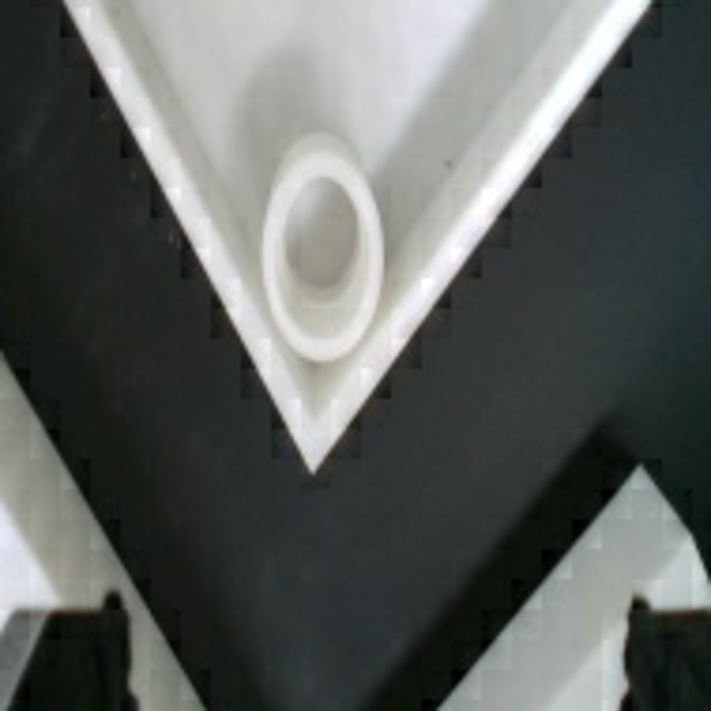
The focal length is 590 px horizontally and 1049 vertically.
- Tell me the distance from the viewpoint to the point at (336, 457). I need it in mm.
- 201 mm
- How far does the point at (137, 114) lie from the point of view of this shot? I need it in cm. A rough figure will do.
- 15 cm
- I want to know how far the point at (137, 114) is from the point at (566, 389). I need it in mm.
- 144 mm
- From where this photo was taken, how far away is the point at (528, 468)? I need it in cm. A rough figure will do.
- 21 cm
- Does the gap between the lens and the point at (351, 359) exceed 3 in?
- Yep
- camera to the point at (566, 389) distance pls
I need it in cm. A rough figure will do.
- 20 cm
